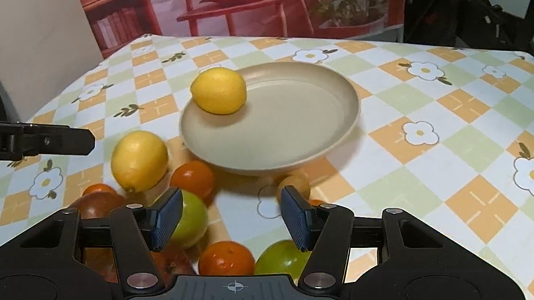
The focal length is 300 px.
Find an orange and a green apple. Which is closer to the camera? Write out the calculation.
Orange: at (192, 177), depth: about 25.4 cm
Green apple: at (190, 230), depth: about 20.9 cm
Depths: 20.9 < 25.4
Answer: green apple
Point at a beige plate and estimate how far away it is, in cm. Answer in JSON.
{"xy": [300, 110], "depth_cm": 33.9}
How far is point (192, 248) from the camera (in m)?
0.229
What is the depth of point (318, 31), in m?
1.093
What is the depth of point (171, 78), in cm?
49.1
